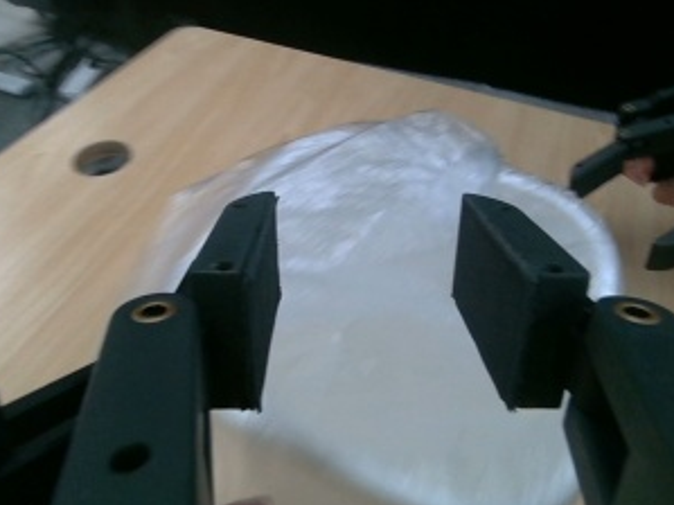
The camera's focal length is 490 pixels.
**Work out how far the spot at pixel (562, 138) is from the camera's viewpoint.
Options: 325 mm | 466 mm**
466 mm

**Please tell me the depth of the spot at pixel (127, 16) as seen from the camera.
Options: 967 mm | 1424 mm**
1424 mm

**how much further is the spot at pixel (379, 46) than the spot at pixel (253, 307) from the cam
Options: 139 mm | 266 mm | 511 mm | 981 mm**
981 mm

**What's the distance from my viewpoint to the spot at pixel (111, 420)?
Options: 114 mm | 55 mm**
55 mm

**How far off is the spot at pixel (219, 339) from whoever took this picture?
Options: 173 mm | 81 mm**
81 mm

